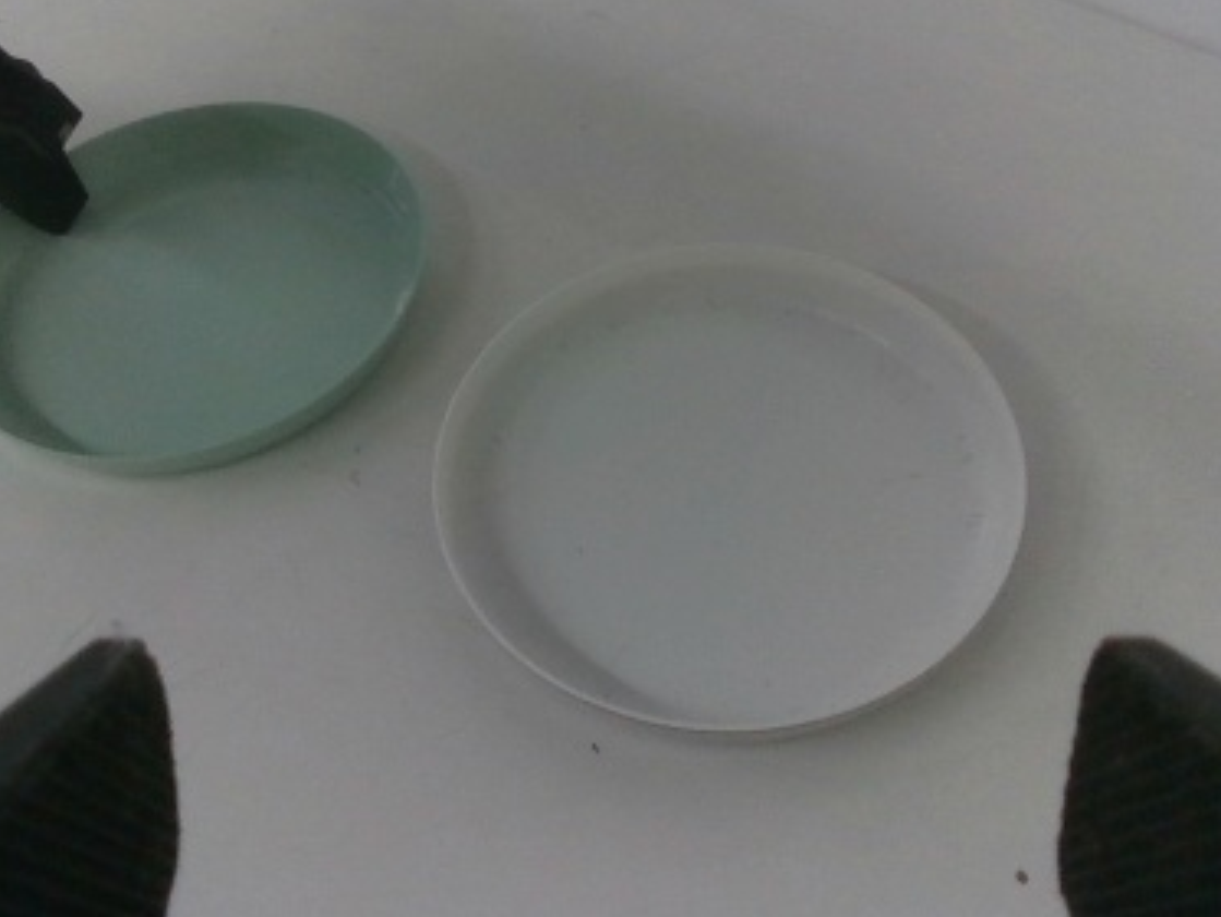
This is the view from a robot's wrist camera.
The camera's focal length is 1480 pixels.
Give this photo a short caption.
Round dishes between gripper fingers
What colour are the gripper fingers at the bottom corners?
They are black.
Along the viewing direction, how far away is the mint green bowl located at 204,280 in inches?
23.0 inches
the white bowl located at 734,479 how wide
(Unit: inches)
7.4 inches
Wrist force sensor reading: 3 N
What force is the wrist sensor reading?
3 N
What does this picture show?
Two shallow round dishes sit on a pale surface, with dark gripper fingers at the lower corners and another dark object at the left edge.
